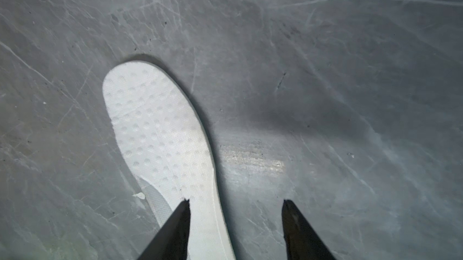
Determine if the textured white foot-shaped insole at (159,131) is positioned left of the end effector.
Answer: Yes
Along the line the hand is pointing, how far ahead of the fingertips does the textured white foot-shaped insole lie (centimeters)?
Answer: Close to 7.5 centimetres.
